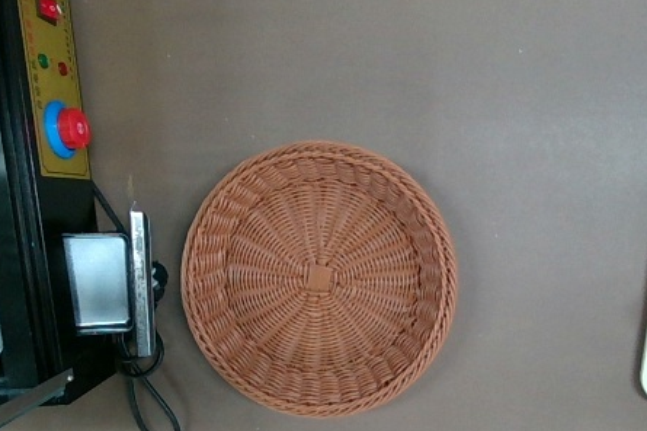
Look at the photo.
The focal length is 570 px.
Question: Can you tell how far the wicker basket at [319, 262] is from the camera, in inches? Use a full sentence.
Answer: The wicker basket at [319, 262] appears at a camera distance of 24.7 in.

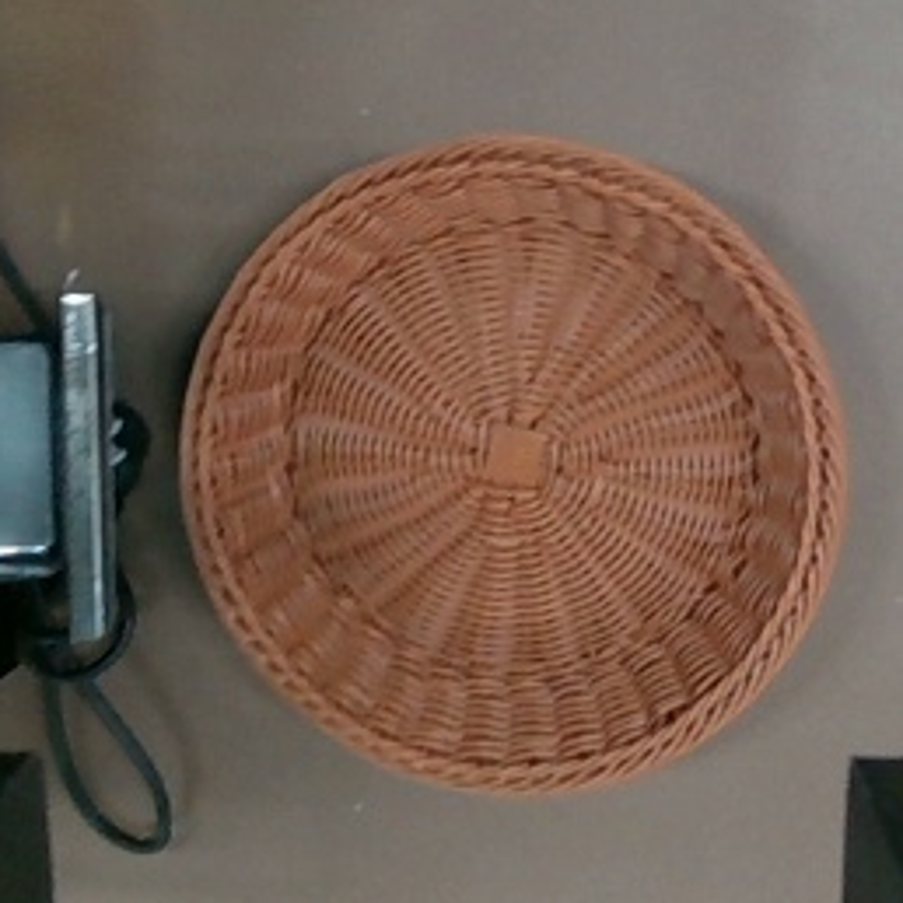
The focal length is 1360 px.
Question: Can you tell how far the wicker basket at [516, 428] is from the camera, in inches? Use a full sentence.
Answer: The wicker basket at [516, 428] appears at a camera distance of 24.7 in.

